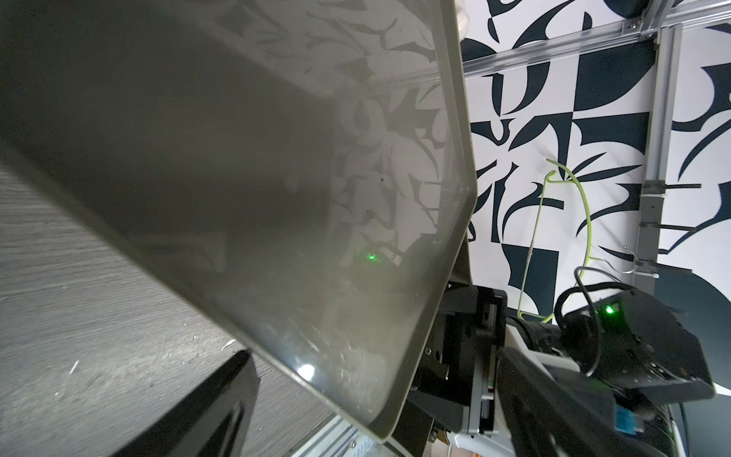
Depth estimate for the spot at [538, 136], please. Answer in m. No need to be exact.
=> I'd estimate 0.67 m.
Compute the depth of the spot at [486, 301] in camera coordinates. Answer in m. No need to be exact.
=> It's 0.21 m away.
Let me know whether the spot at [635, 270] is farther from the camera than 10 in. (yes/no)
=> Yes
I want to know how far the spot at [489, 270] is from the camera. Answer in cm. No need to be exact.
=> 75 cm from the camera.
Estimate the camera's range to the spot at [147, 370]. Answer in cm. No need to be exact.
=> About 22 cm from the camera.
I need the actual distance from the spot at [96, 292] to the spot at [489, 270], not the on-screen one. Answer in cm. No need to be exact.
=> I get 79 cm.
